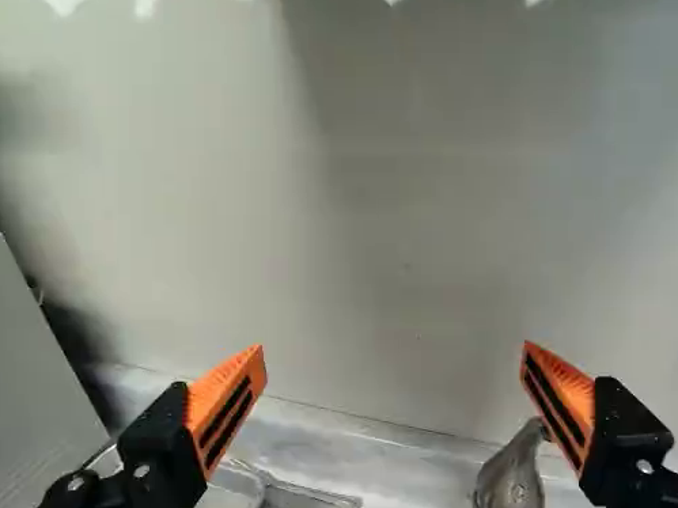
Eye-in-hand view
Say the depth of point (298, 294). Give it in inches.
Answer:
~13.4 inches
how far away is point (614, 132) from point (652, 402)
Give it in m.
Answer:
~0.242 metres
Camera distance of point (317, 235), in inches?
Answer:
~12.1 inches
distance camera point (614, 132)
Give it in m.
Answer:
~0.192 metres
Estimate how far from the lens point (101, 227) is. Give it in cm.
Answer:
~40.8 centimetres
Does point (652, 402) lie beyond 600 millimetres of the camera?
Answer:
no
